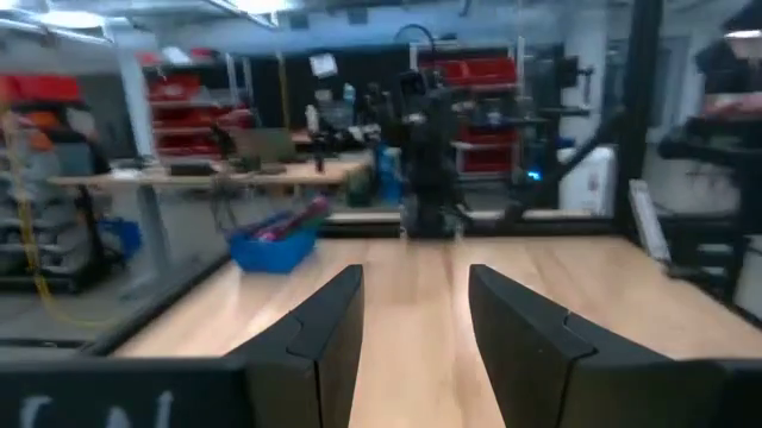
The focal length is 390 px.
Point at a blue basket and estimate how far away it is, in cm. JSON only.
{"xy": [274, 257], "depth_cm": 63.0}
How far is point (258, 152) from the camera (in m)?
2.342
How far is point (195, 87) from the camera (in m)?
4.734
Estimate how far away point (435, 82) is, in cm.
62.9
